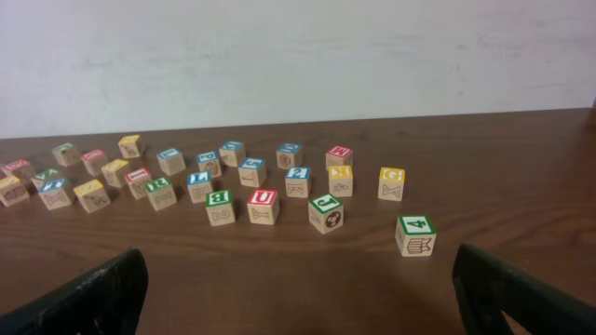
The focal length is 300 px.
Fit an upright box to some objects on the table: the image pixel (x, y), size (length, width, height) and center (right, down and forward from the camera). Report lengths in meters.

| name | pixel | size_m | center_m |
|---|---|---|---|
| wooden alphabet block | [415, 235] | [0.032, 0.026, 0.030] | [0.120, 0.073, 0.313] |
| wooden alphabet block | [326, 212] | [0.032, 0.029, 0.031] | [0.032, 0.055, 0.352] |

